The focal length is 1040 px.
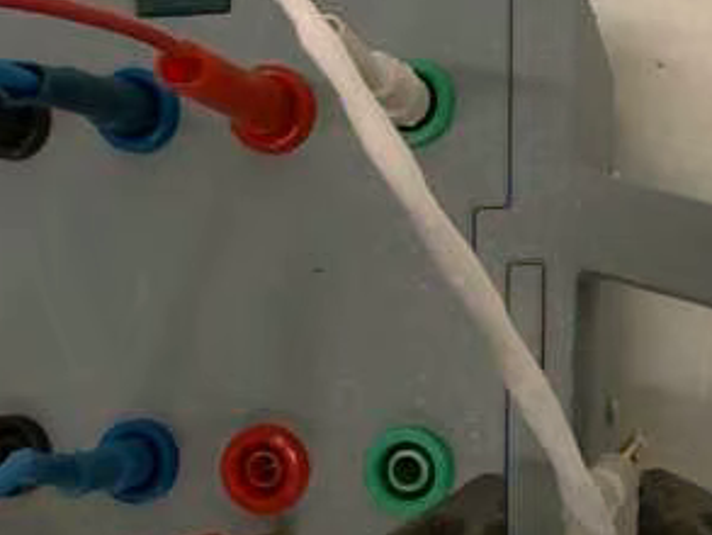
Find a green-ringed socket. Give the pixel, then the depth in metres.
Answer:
[436,110], 0.162 metres

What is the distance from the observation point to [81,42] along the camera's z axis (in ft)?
0.599

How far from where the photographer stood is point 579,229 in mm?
154

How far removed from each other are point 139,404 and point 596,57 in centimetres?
9.7

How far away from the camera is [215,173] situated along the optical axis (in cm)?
17.4

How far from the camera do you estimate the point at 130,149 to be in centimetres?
17.7

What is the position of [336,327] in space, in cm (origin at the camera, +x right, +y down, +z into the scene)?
(-0.2, 1.0, 16.6)

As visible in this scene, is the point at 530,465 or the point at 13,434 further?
the point at 13,434

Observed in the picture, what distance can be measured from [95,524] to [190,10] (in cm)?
8.6

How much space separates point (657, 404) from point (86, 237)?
128 millimetres

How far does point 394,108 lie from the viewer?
6.01 inches

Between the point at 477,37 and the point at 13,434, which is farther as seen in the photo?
the point at 13,434

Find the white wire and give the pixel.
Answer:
(453, 258)

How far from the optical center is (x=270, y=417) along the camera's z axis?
16.9 centimetres

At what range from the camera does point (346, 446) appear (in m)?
0.165

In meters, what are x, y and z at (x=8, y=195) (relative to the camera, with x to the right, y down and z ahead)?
(-0.057, -0.012, 0.186)

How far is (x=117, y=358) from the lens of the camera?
17.8 centimetres
